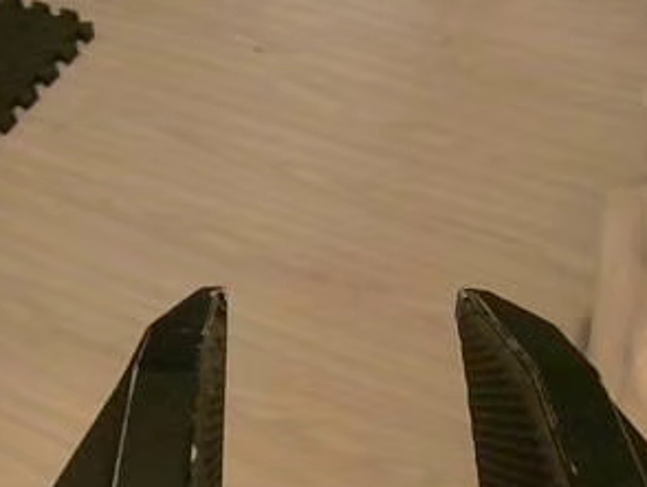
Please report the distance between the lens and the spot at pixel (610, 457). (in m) It's 0.08 m away.
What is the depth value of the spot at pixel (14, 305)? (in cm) About 101 cm.
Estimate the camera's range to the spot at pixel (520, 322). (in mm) Looks like 98 mm.
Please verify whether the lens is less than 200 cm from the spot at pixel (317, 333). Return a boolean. true
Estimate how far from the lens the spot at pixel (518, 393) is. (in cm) Approximately 9 cm.
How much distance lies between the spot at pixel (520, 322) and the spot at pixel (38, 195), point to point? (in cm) I get 109 cm.
